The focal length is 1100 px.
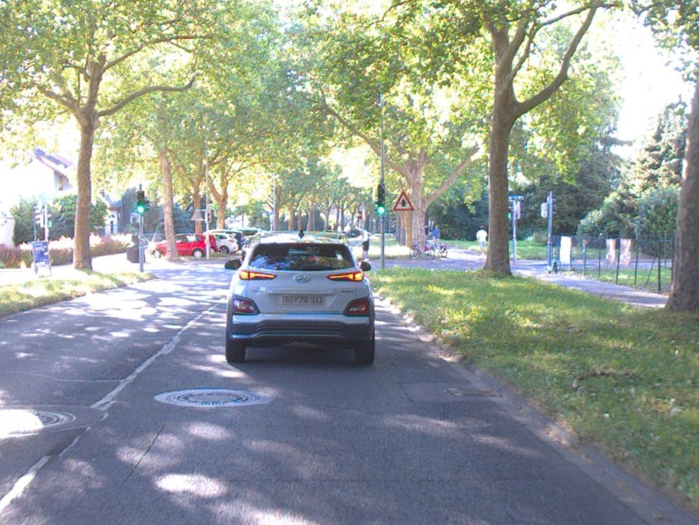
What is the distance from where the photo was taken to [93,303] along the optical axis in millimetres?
24832

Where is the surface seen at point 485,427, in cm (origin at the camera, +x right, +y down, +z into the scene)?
(112, 129, 915)

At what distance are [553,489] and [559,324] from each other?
32.6 ft

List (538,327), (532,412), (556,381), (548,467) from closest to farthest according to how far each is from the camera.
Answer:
(548,467)
(532,412)
(556,381)
(538,327)

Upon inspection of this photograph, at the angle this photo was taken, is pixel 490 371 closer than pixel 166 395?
No

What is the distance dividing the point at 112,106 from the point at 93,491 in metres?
41.3

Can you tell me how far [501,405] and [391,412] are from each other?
1053 millimetres

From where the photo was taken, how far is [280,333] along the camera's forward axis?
12.7 m

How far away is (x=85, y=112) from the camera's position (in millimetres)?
41611

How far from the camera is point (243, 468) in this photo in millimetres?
7468

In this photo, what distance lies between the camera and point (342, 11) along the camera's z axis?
35554mm

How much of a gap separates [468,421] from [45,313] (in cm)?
1379

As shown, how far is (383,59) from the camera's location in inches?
1408

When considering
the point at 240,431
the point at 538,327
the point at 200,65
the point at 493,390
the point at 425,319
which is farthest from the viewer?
the point at 200,65

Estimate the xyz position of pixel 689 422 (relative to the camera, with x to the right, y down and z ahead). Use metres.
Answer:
(2.54, 1.14, 8.36)

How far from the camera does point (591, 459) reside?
25.5 feet

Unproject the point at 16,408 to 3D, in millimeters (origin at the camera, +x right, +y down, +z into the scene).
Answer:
(-2986, 1248, 9803)

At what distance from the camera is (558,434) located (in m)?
8.86

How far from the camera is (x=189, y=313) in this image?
71.1 ft

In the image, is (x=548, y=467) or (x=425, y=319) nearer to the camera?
(x=548, y=467)

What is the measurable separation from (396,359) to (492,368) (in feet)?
6.59

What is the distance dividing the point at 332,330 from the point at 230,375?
130 centimetres

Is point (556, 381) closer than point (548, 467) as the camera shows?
No
